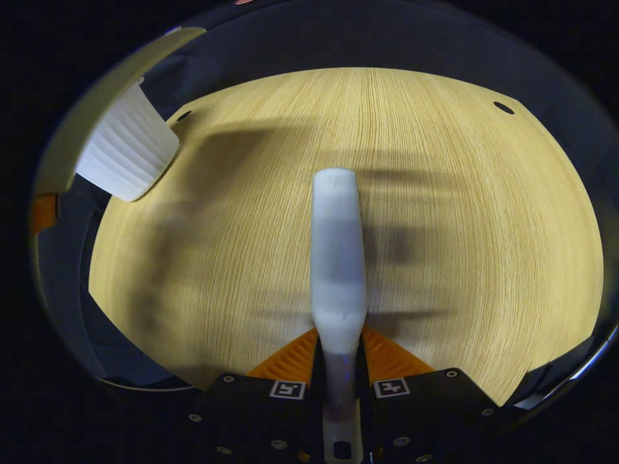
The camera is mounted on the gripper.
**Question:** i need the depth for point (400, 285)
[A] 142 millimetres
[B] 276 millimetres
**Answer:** A

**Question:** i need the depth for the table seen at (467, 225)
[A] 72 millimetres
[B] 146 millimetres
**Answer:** B

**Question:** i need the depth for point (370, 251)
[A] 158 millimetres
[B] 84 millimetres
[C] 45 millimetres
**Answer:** A

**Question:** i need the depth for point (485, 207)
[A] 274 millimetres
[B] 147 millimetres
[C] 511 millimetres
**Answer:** B

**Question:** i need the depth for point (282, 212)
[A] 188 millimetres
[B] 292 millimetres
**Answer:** A

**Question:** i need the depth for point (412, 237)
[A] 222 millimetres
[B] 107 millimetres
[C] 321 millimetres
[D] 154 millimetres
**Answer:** D

